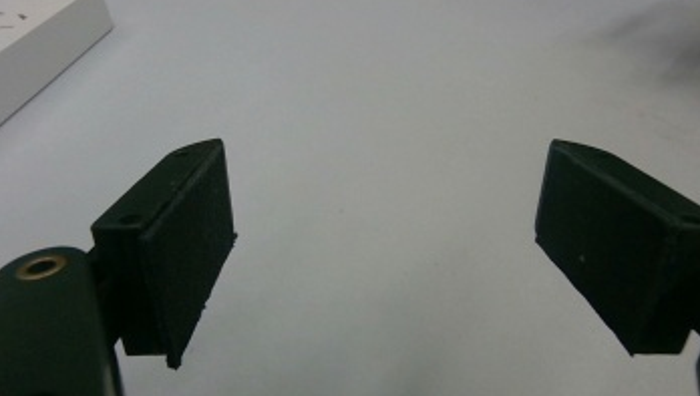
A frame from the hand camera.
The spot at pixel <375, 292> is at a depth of 178 mm.
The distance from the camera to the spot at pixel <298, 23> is 339 mm.
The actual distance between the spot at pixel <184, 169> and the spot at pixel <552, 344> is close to 149 mm.
